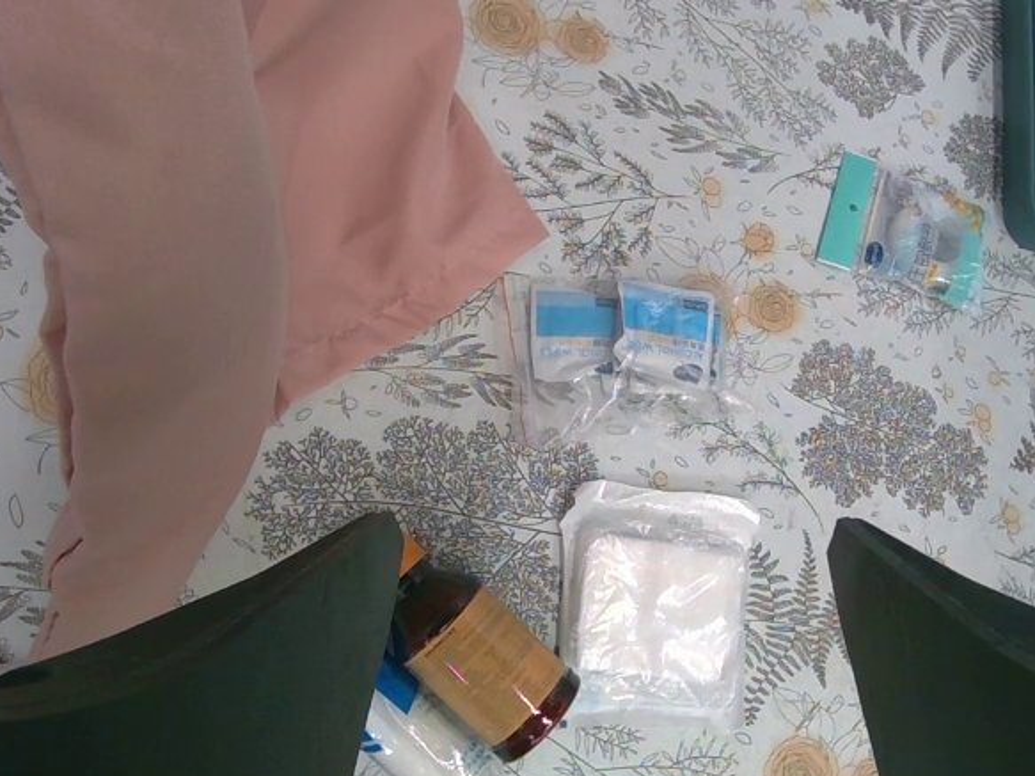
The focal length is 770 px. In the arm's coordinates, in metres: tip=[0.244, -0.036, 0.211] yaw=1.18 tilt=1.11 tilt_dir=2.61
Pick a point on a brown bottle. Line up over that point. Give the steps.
Brown bottle: pixel (466, 643)
Going straight down, the gripper lands at: (493, 571)
Gap right in the picture ≈ -0.014 m
Gap up in the picture ≈ -0.029 m
Picture right, in the arm's axes = (cos(yaw), sin(yaw)) = (cos(1.18), sin(1.18)) = (0.381, 0.925)
Picture up, in the arm's axes = (-sin(yaw), cos(yaw)) = (-0.925, 0.381)
Move = gap right × picture right + gap up × picture up = -0.014 × (0.381, 0.925) + (-0.029) × (-0.925, 0.381) = (0.021, -0.024) m
Goal = tip + move = (0.244, -0.036) + (0.021, -0.024) = (0.265, -0.060) m
Length of the move = √(0.021² + (-0.024)²) = 0.032 m
Lined up to begin with (within 0.02 m)? 0.032 ≥ 0.02, so no
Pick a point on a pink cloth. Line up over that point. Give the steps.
Pink cloth: pixel (194, 134)
Going straight down, the gripper lands at: (493, 571)
Gap right in the picture ≈ -0.078 m
Gap up in the picture ≈ 0.062 m
Picture right, in the arm's axes = (cos(yaw), sin(yaw)) = (cos(1.18), sin(1.18)) = (0.381, 0.925)
Picture up, in the arm's axes = (-sin(yaw), cos(yaw)) = (-0.925, 0.381)
Move = gap right × picture right + gap up × picture up = -0.078 × (0.381, 0.925) + 0.062 × (-0.925, 0.381) = (-0.087, -0.049) m
Goal = tip + move = (0.244, -0.036) + (-0.087, -0.049) = (0.157, -0.085) m
Length of the move = √((-0.087)² + (-0.049)²) = 0.100 m
Lined up to begin with (within 0.02 m)? 0.100 ≥ 0.02, so no
